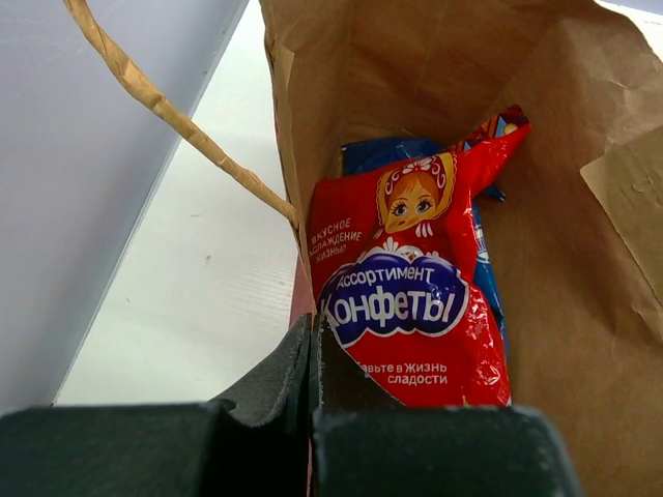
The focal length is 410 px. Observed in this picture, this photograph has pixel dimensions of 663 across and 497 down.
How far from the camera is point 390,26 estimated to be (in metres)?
0.253

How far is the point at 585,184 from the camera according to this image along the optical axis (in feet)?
0.734

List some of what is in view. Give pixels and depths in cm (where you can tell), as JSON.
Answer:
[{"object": "blue oval logo", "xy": [414, 300], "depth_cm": 22.8}, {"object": "blue Doritos", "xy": [388, 155]}]

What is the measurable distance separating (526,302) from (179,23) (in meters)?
0.437

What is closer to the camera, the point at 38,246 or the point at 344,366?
the point at 344,366

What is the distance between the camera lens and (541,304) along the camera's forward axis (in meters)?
0.271

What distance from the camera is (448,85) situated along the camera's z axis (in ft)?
0.948

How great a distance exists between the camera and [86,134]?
0.352 m

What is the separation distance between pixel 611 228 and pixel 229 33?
0.446 meters

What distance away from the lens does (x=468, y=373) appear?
21.3 centimetres

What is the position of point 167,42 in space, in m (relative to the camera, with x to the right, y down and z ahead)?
(-0.179, -0.219, 0.418)

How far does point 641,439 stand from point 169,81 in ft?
1.612

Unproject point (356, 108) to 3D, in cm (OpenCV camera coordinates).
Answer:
(1.5, -11.8, 33.2)

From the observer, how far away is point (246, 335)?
0.376 meters

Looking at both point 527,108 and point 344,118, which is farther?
point 344,118

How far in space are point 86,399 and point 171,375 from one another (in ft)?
0.252

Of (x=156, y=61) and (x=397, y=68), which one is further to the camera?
(x=156, y=61)

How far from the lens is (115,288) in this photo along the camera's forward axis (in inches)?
15.19
